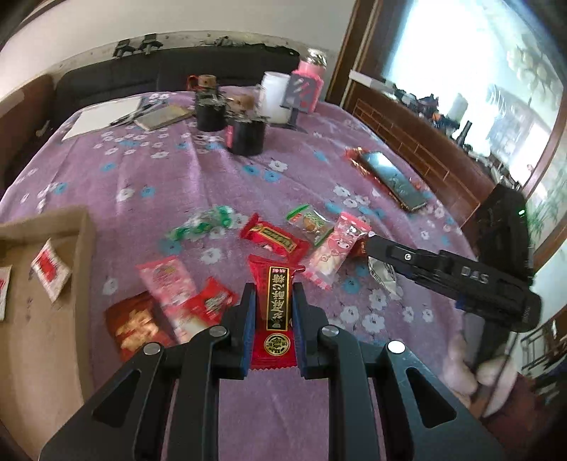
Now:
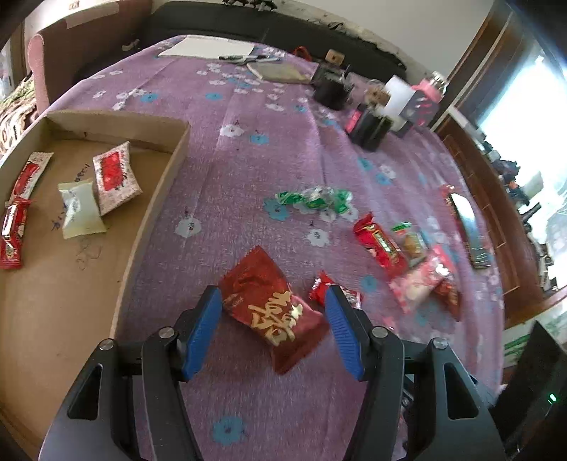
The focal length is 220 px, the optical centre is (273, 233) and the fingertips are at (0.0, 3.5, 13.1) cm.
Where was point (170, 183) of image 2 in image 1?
[89, 259]
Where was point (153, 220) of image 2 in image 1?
[86, 290]
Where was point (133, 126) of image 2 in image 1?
[52, 222]
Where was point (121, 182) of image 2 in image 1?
[56, 271]
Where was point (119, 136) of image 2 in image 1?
[46, 233]
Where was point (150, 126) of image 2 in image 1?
[62, 219]
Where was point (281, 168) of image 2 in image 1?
[169, 210]
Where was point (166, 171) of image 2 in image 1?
[77, 254]
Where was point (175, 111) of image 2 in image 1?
[80, 194]
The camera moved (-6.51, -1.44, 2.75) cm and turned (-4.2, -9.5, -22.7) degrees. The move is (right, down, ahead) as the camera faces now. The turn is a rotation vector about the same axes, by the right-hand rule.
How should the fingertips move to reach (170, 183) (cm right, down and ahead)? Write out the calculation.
In image 1: (89, 259)
Lens distortion: too large to triangulate
Depth by eye: about 15.2 cm
Right of the camera: about -7.8 cm
Down from the camera: about -3.8 cm
Offset = (right, down, depth) - fingertips = (-7.8, -3.8, 15.2) - (0.0, 3.5, 13.1) = (-7.8, -7.3, 2.1) cm
Between the fingers? no
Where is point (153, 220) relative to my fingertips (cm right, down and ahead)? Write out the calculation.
In image 1: (86, 290)
Lens distortion: too large to triangulate
Depth by eye: about 13.3 cm
Right of the camera: about -8.1 cm
Down from the camera: about -0.9 cm
Offset = (right, down, depth) - fingertips = (-8.1, -0.9, 13.3) - (0.0, 3.5, 13.1) = (-8.1, -4.4, 0.2) cm
Between the fingers? no
